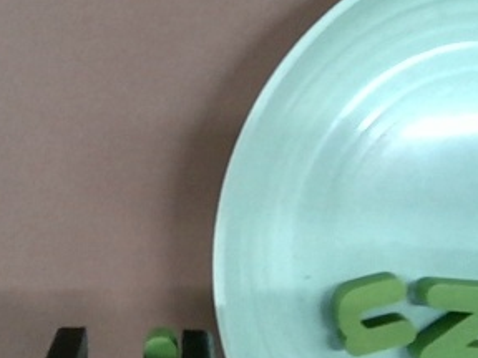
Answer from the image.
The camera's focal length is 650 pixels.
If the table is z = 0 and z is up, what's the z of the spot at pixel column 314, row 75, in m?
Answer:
It's 0.017 m up.
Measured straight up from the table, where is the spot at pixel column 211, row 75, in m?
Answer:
It's 0.000 m up.
